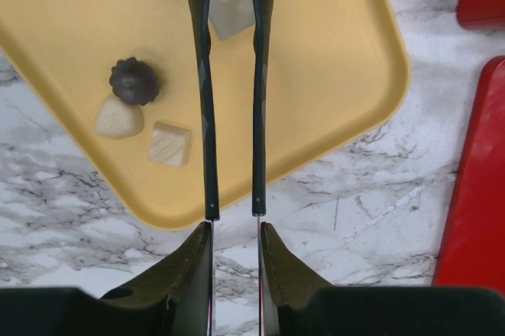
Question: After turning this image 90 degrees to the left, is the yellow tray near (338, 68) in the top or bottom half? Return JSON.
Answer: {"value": "top"}

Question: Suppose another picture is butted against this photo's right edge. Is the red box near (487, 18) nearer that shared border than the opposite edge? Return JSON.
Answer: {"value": "yes"}

